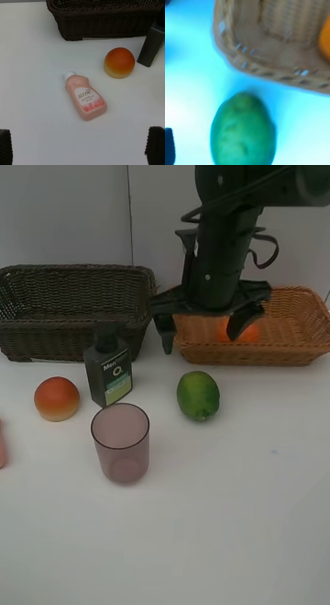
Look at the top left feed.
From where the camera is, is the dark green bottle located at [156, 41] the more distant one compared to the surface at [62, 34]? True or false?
False
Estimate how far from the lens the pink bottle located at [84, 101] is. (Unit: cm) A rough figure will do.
41 centimetres
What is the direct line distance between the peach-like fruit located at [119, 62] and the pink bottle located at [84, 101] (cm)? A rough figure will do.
12 centimetres
